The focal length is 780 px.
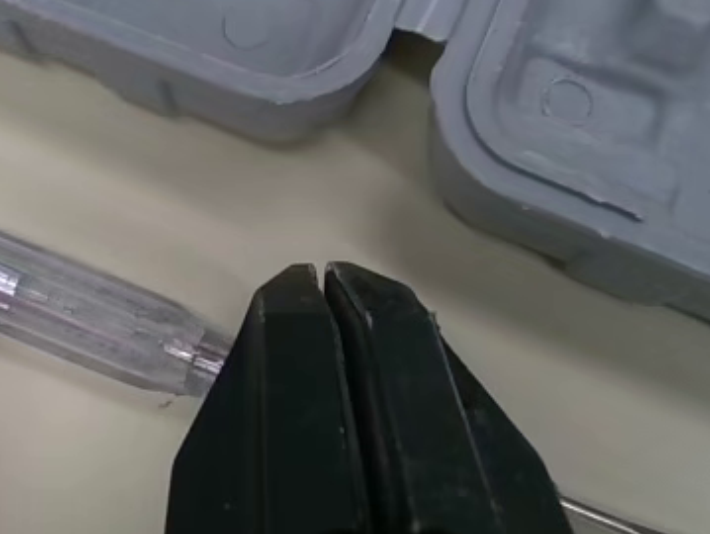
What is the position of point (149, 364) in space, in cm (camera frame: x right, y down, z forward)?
(-3.0, 1.4, 11.4)

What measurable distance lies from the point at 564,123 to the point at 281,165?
0.151ft

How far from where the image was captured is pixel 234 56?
128mm

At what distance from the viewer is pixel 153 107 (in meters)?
0.12

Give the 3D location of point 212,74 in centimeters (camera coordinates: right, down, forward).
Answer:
(-1.9, -2.6, 10.4)

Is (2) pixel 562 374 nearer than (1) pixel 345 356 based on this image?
No

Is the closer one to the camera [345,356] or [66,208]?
[345,356]

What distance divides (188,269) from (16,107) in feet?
0.13

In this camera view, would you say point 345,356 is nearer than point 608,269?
Yes

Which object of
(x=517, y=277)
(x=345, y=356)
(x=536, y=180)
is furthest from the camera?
(x=517, y=277)

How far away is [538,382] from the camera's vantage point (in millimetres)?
120

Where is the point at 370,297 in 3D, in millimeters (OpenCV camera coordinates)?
(1, 3, 82)

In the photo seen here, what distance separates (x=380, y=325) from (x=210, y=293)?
0.05 metres

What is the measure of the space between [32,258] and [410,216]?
0.06 metres

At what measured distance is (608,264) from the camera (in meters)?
0.11

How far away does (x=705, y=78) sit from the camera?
131 millimetres

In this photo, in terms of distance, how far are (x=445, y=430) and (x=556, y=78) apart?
0.08m

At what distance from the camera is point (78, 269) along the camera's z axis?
0.11 meters

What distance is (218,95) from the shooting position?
0.11m

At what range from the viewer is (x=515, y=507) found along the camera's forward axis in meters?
0.06

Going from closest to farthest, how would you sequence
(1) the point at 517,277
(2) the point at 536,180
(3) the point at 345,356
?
(3) the point at 345,356 < (2) the point at 536,180 < (1) the point at 517,277

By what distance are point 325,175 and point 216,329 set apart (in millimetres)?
31

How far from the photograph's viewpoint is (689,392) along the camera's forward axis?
122mm
